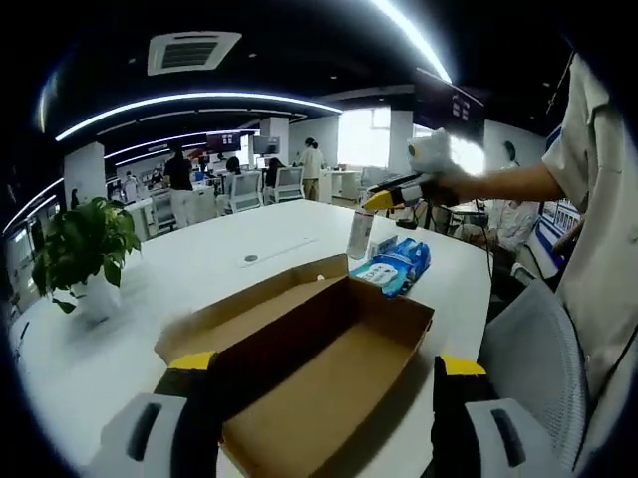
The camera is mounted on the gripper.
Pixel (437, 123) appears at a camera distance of 81.5 cm.
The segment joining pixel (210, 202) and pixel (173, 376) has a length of 313.8 cm.
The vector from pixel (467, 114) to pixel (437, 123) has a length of 30.0 cm.
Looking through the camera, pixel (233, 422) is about 18.4 cm away.
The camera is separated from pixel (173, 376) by 6.6 cm.
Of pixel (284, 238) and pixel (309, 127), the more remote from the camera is pixel (309, 127).
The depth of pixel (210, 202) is 260.2 cm.
